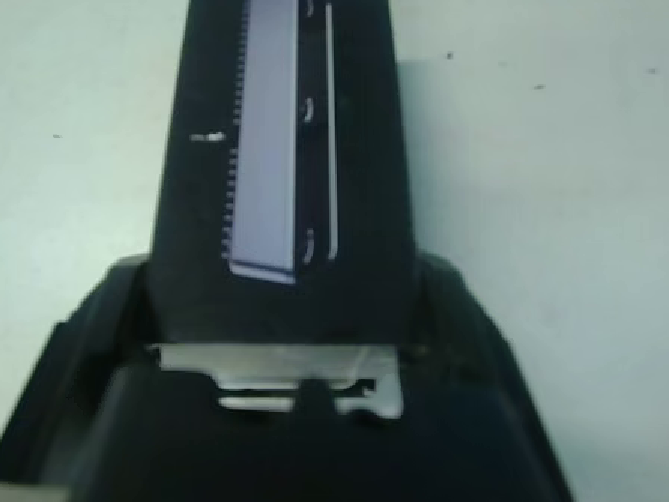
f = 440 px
How much distance separates the camera from the spot at pixel (x=176, y=20)? Measure in cm. Round it. Spell it out. -> eighteen centimetres
How far back from the spot at pixel (x=555, y=305) is the spot at pixel (x=415, y=47) along the optical axis? Measure in cm. Round it. Spell it out. -> two centimetres
depth of the spot at pixel (x=227, y=14)
Measure in cm. Round it. Spell it out. -> thirteen centimetres
At what distance from the camera does the spot at pixel (x=576, y=465) appear? Measure in cm. Round it. Spell it out. -> thirteen centimetres
